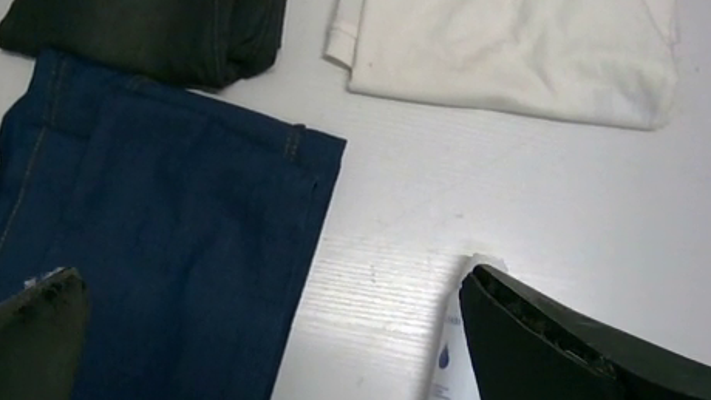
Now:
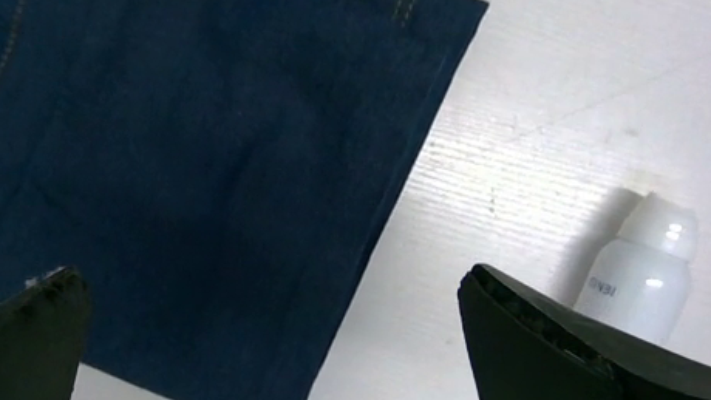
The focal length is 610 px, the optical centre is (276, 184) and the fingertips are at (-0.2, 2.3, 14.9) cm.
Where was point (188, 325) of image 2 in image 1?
[158, 389]
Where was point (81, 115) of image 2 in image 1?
[72, 242]
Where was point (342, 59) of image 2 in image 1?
[252, 183]
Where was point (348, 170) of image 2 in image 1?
[265, 259]
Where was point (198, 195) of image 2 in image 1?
[160, 291]
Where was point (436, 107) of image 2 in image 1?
[323, 212]
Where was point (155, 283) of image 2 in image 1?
[131, 360]
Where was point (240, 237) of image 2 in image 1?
[193, 317]
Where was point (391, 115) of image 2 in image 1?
[288, 216]
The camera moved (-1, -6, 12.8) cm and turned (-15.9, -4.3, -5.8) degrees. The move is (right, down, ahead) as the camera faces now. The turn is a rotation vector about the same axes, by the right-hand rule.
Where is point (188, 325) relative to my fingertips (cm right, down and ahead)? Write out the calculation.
In image 1: (158, 389)
Lens distortion: small
Corrected for the turn = (158, 389) rotated by (15.9, 4.3, 5.8) degrees = (199, 202)
Shift in y = 202 - 325 = -123 px
Pixels from centre = 202 - 184 = 18 px
Depth = (focal length × move down - pixels from centre × move ahead) / shift = (610 × (-6) - 18 × 12.8) / (-123) = (-3660 - 230.4) / (-123) = -3890.4 / (-123) = 31.6 cm
Right of the camera = (x - centre x) × depth / focal length = (188 - 276) × 31.6 / 610 = -4.6 cm
Down from the camera = (y - centre y) × depth / focal length = (325 - 184) × 31.6 / 610 = 7.3 cm
Offset = (right, down, depth) - fingertips = (-4.6, 7.3, 31.6) - (-0.2, 2.3, 14.9) = (-4.4, 5.0, 16.7) cm
Between the fingers? no
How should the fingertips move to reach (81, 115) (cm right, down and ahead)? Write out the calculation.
In image 1: (72, 242)
Lens distortion: small
Corrected for the turn = (72, 242) rotated by (15.9, 4.3, 5.8) degrees = (123, 53)
Shift in y = 53 - 115 = -62 px
Pixels from centre = 53 - 184 = -131 px
Depth = (focal length × move down - pixels from centre × move ahead) / shift = (610 × (-6) - (-131) × 12.8) / (-62) = (-3660 - (-1676.8)) / (-62) = -1983.2 / (-62) = 32.0 cm
Right of the camera = (x - centre x) × depth / focal length = (81 - 276) × 32.0 / 610 = -10.2 cm
Down from the camera = (y - centre y) × depth / focal length = (115 - 184) × 32.0 / 610 = -3.6 cm
Offset = (right, down, depth) - fingertips = (-10.2, -3.6, 32.0) - (-0.2, 2.3, 14.9) = (-10.0, -5.9, 17.1) cm
Between the fingers? no
